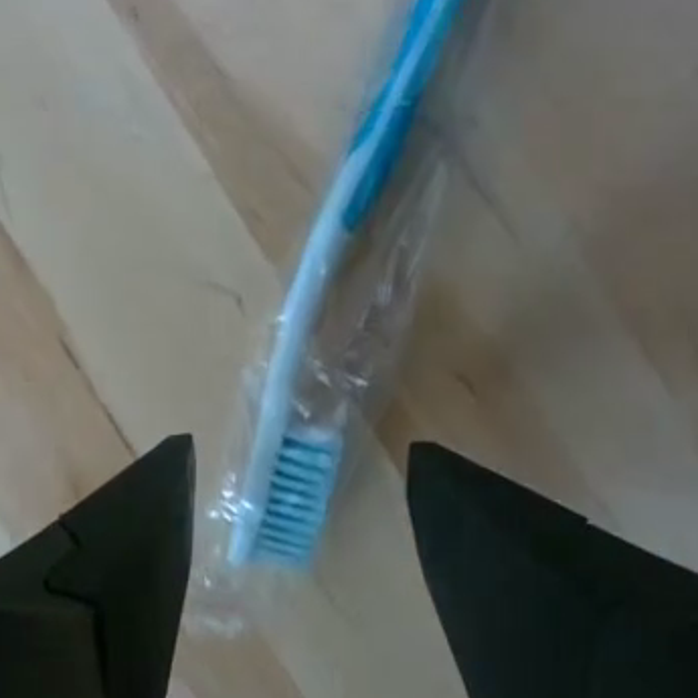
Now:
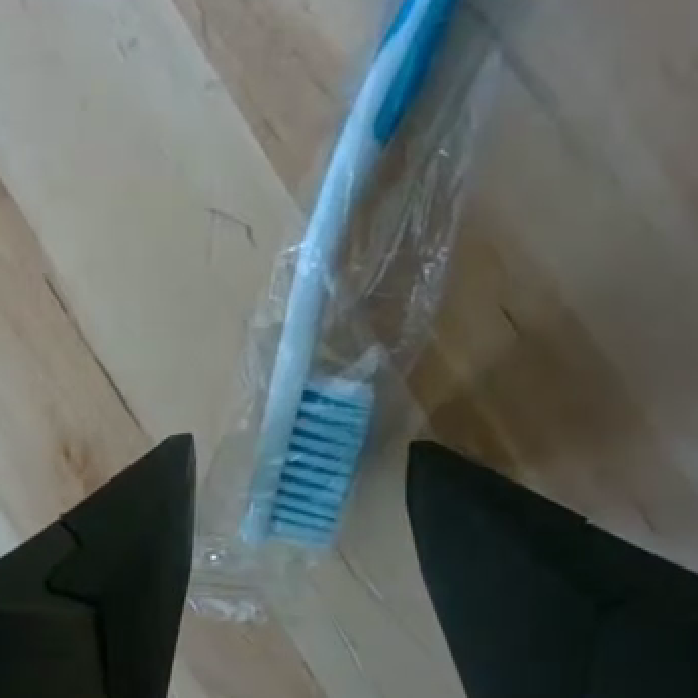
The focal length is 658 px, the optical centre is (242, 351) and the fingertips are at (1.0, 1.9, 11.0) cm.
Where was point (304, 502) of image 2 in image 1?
[284, 533]
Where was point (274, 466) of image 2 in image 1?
[258, 499]
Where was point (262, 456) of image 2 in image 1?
[248, 494]
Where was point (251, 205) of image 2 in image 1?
[240, 279]
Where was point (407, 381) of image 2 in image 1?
[375, 429]
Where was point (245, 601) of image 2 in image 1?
[233, 620]
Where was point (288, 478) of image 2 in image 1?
[269, 512]
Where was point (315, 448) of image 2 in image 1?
[293, 487]
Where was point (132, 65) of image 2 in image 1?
[136, 158]
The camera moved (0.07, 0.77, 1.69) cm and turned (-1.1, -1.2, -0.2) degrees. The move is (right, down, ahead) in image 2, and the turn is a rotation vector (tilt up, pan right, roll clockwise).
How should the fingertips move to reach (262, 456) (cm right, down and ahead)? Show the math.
In image 1: (248, 494)
Lens distortion: small
With the camera's turn undone = (248, 494) rotated by (1.1, 1.2, 0.2) degrees = (261, 481)
Parallax in y = 481 − 456 = 25 px
Pixels from centre = 481 − 351 = 130 px
Depth = (focal length × move down − pixels from centre × move ahead) / parallax = (658 × 0.77 − 130 × 1.69) / 25 = (506.66 − 219.7) / 25 = 286.96 / 25 = 11.5 cm
Right of the camera = (x − centre x) × depth / focal length = (262 − 242) × 11.5 / 658 = 0.3 cm
Down from the camera = (y − centre y) × depth / focal length = (456 − 351) × 11.5 / 658 = 1.8 cm
From the fingertips = (right, down, depth) − fingertips = (0.3, 1.8, 11.5) − (1.0, 1.9, 11.0) = (-0.7, -0.1, 0.5) cm
If I closed now, would that point be between the fingertips? maybe
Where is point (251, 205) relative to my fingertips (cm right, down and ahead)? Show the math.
In image 1: (240, 279)
Lens distortion: small
With the camera's turn undone = (240, 279) rotated by (1.1, 1.2, 0.2) degrees = (254, 266)
Parallax in y = 266 − 205 = 61 px
Pixels from centre = 266 − 351 = -85 px
Depth = (focal length × move down − pixels from centre × move ahead) / parallax = (658 × 0.77 − (-85) × 1.69) / 61 = (506.66 − (-143.65)) / 61 = 650.31 / 61 = 10.7 cm
Right of the camera = (x − centre x) × depth / focal length = (251 − 242) × 10.7 / 658 = 0.1 cm
Down from the camera = (y − centre y) × depth / focal length = (205 − 351) × 10.7 / 658 = -2.4 cm
From the fingertips = (right, down, depth) − fingertips = (0.1, -2.4, 10.7) − (1.0, 1.9, 11.0) = (-0.9, -4.3, -0.3) cm
If I closed now, would that point be between the fingertips? no
